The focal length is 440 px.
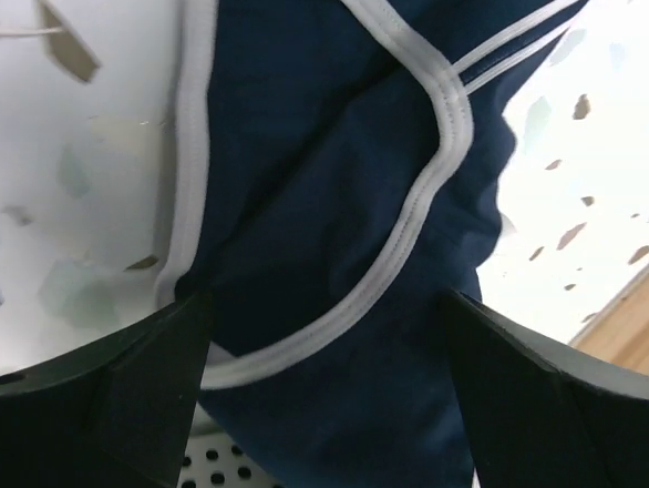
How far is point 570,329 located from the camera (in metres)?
0.307

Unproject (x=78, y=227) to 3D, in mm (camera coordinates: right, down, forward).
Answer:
(-70, -5, 123)

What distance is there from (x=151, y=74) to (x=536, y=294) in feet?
0.768

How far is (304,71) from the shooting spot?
0.388ft

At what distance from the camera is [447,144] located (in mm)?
118

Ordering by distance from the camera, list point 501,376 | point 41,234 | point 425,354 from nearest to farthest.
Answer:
point 501,376 < point 41,234 < point 425,354

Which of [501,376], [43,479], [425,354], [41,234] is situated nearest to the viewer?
[43,479]

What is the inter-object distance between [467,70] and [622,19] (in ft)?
0.313

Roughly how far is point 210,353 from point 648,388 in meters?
0.113

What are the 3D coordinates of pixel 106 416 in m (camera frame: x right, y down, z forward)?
(-0.041, 0.032, 0.081)

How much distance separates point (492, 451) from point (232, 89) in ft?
0.369

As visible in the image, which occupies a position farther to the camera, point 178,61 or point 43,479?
point 178,61

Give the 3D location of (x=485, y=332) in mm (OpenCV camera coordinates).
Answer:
(41, 22, 110)

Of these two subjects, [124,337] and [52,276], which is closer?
[124,337]

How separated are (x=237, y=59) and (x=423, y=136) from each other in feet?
0.179

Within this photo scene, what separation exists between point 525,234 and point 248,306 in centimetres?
14.5

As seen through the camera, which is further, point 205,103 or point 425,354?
point 425,354

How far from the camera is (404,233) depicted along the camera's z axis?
133 mm

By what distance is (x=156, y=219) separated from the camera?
0.431ft

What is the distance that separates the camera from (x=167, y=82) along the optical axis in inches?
4.35

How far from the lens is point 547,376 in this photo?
0.080m

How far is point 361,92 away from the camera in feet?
0.408

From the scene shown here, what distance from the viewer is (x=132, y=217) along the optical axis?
0.419 ft
